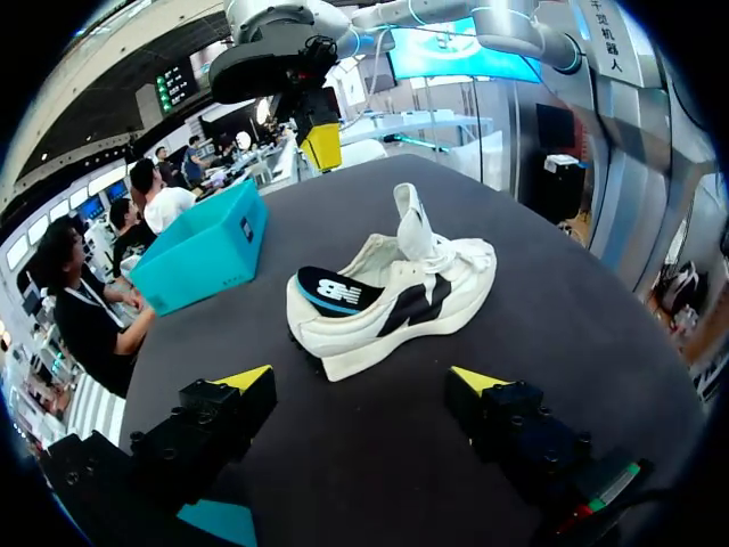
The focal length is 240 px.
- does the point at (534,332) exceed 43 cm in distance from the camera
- No.
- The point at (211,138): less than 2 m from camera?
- No.
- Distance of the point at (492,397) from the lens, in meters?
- 0.065 m.
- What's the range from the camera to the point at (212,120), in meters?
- 4.710 m.
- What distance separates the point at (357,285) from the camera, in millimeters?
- 267 mm.
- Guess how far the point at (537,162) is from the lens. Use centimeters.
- 139.7 cm.
